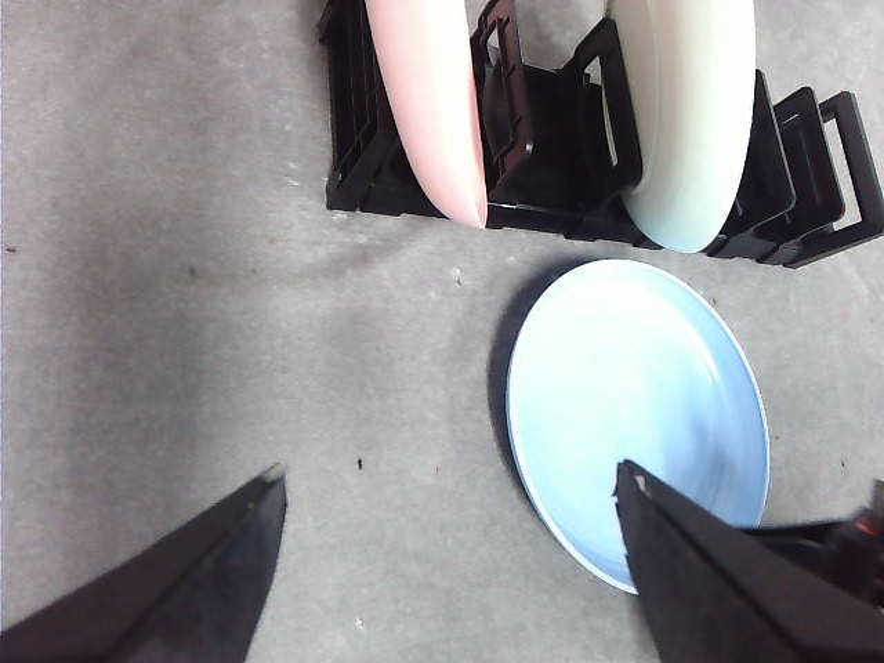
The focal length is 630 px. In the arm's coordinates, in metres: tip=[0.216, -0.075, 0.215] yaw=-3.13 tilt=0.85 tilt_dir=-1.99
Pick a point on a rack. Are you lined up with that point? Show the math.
Rack: pixel (554, 140)
Where the gripper would land if it went straight down: (271, 548)
Error right in the image ≈ 0.150 m
Error up in the image ≈ 0.255 m
Image right, in the arm's axes = (cos(yaw), sin(yaw)) = (cos(-3.13), sin(-3.13)) = (-1.000, -0.012)
Image up, in the arm's axes = (-sin(yaw), cos(yaw)) = (0.012, -1.000)
Move = error right * image right + error up * image up = 0.150 * (-1.000, -0.012) + 0.255 * (0.012, -1.000) = (-0.147, -0.257) m
New position = tip + move = (0.216, -0.075) + (-0.147, -0.257) = (0.069, -0.332) m
Distance to move = sqrt((-0.147)^2 + (-0.257)^2) = 0.296 m
Lined up (within 0.02 m)? 0.296 >= 0.02, so no
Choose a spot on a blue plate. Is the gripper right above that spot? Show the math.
Blue plate: pixel (634, 413)
Where the gripper would land if it went straight down: (271, 548)
Error right in the image ≈ 0.218 m
Error up in the image ≈ 0.085 m
Image right, in the arm's axes = (cos(yaw), sin(yaw)) = (cos(-3.13), sin(-3.13)) = (-1.000, -0.012)
Image up, in the arm's axes = (-sin(yaw), cos(yaw)) = (0.012, -1.000)
Move = error right * image right + error up * image up = 0.218 * (-1.000, -0.012) + 0.085 * (0.012, -1.000) = (-0.217, -0.088) m
New position = tip + move = (0.216, -0.075) + (-0.217, -0.088) = (-0.001, -0.163) m
Distance to move = sqrt((-0.217)^2 + (-0.088)^2) = 0.234 m
Lined up (within 0.02 m)? 0.234 >= 0.02, so no
